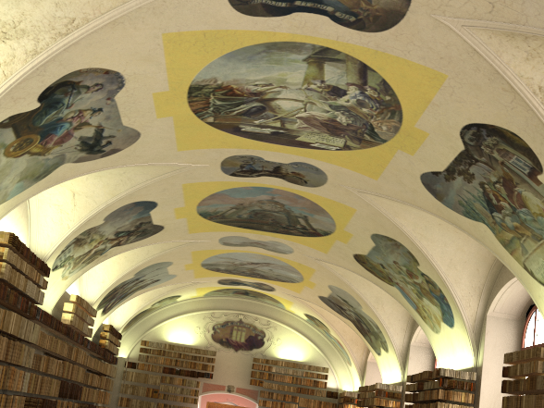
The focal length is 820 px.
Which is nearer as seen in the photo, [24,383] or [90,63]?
[90,63]

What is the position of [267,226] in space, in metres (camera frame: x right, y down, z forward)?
(-0.13, 0.65, 23.72)

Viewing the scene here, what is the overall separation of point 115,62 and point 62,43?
1202 millimetres

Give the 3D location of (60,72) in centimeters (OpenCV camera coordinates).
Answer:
(-317, -196, 1231)

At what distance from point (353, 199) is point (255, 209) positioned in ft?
12.5

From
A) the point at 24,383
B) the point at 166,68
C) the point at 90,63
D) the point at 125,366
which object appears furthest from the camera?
the point at 125,366

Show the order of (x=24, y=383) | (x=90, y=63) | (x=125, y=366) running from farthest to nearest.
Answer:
(x=125, y=366) → (x=24, y=383) → (x=90, y=63)

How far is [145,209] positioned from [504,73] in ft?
38.1

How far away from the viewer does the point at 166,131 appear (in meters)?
16.0

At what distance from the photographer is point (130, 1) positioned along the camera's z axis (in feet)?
36.3

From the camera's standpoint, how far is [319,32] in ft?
39.7

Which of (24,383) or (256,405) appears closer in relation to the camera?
(24,383)

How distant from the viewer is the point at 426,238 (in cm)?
1929

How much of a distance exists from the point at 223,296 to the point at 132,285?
340 inches

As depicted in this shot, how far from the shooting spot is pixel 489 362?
19.7 metres

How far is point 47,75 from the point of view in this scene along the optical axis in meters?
12.2

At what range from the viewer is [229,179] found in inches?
767

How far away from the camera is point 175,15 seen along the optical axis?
38.1ft

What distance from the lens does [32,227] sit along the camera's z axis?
771 inches

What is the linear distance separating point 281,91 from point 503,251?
18.0ft

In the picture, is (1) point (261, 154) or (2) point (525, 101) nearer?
(2) point (525, 101)

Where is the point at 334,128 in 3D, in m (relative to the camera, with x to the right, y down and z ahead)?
(1.16, -1.41, 15.50)

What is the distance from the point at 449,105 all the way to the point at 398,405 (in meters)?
16.2
